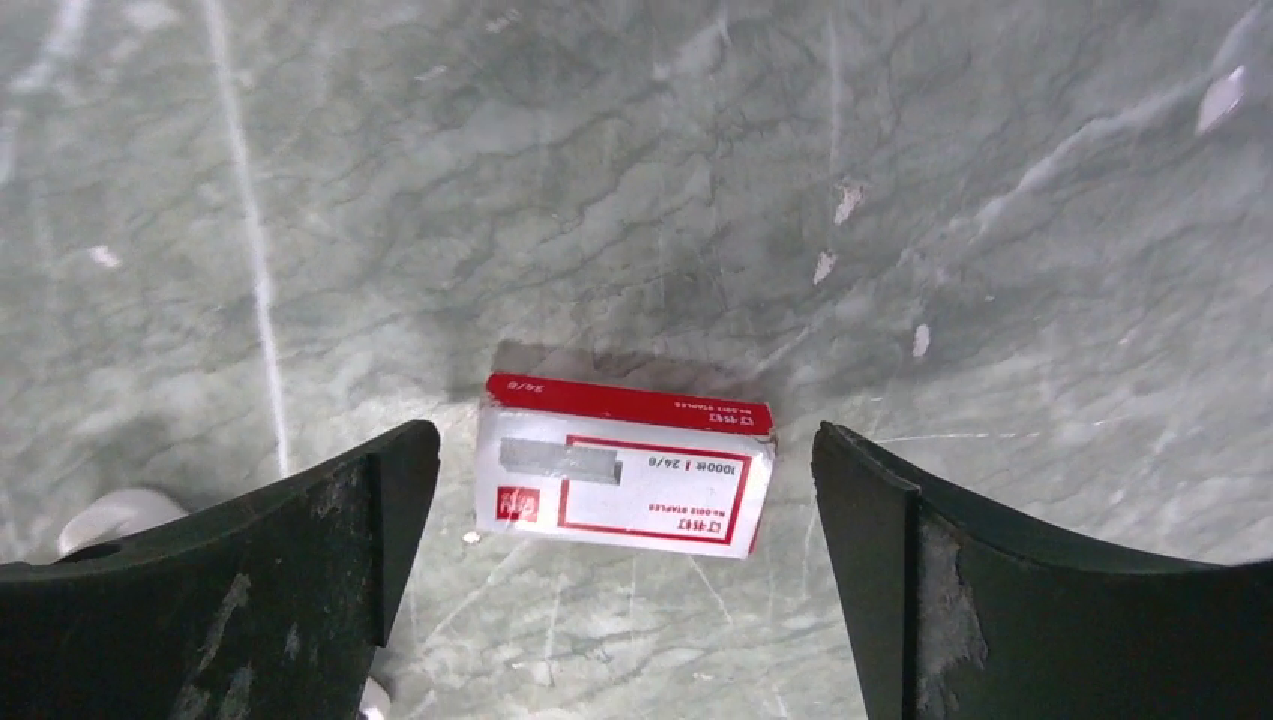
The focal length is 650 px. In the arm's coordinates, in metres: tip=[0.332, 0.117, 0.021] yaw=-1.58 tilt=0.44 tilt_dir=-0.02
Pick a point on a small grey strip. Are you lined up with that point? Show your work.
Small grey strip: at (541, 458)
Spot straight below the gripper: (623, 438)
Error right in the picture ≈ -0.019 m
Error up in the picture ≈ -0.005 m
Picture right, in the arm's axes = (cos(yaw), sin(yaw)) = (cos(-1.58), sin(-1.58)) = (-0.009, -1.000)
Picture up, in the arm's axes = (-sin(yaw), cos(yaw)) = (1.000, -0.009)
Move = error right × picture right + error up × picture up = -0.019 × (-0.009, -1.000) + (-0.005) × (1.000, -0.009) = (-0.005, 0.019) m
Goal = tip + move = (0.332, 0.117) + (-0.005, 0.019) = (0.327, 0.136) m
Distance to move = √((-0.005)² + 0.019²) = 0.01965 m
Lined up (within 0.02 m)? 0.01965 < 0.02, so yes
